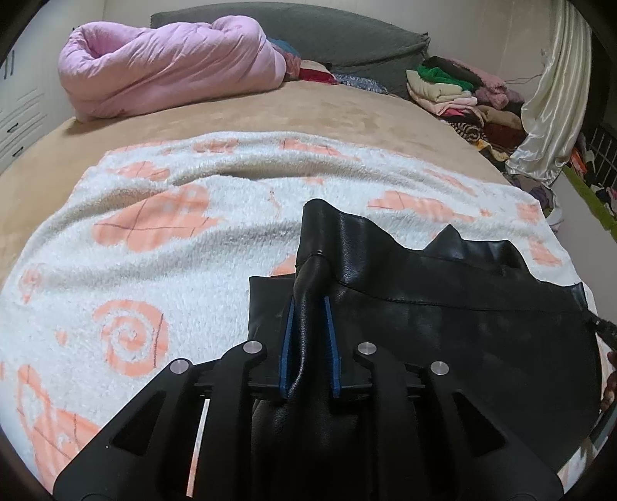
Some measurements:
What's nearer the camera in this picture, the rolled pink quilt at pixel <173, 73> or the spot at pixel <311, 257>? spot at pixel <311, 257>
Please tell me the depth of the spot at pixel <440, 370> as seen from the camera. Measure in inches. 2.4
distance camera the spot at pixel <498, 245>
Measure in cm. 24.7
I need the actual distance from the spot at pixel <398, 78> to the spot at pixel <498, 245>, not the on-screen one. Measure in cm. 172.9
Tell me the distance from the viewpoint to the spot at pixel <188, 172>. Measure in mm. 249
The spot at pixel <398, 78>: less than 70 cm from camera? no
